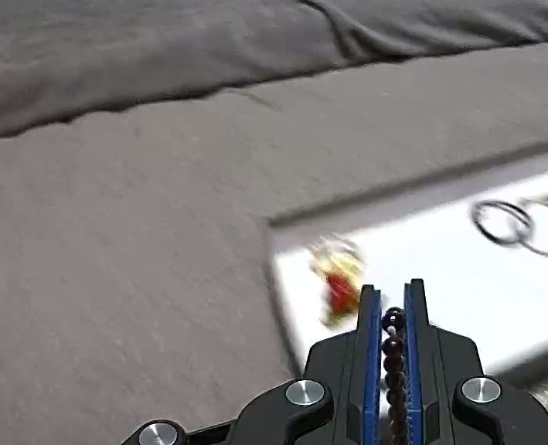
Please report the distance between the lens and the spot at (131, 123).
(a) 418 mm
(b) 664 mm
b
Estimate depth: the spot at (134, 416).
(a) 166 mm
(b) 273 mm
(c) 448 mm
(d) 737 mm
b
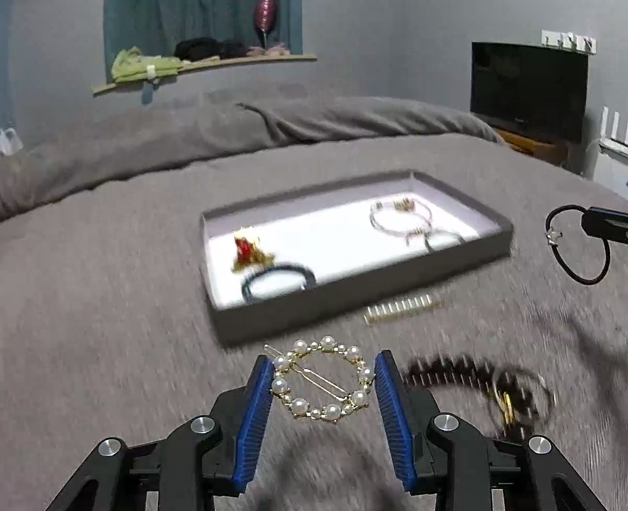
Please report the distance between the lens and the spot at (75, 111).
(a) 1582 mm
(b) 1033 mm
a
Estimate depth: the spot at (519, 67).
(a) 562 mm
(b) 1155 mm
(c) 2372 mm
b
